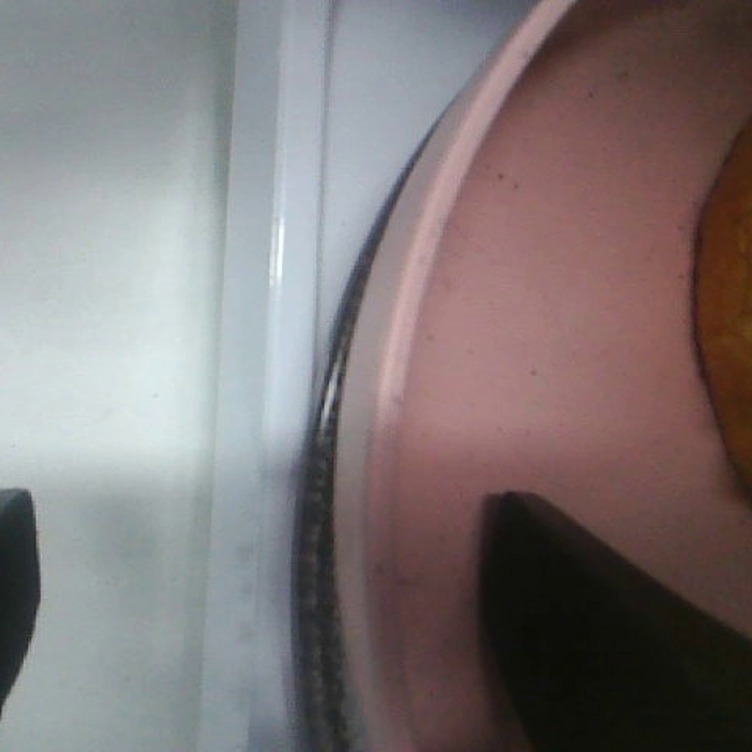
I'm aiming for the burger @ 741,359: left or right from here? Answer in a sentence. Measured against the claw, the burger @ 741,359 lies right.
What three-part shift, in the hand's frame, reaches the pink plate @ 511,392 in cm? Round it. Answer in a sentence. The hand-frame displacement from the fingertips to the pink plate @ 511,392 is 4 centimeters right, 2 centimeters up and 1 centimeter forward.
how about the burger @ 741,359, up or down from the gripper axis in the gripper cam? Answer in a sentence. In image space, the end effector points at the burger @ 741,359 after moving up.
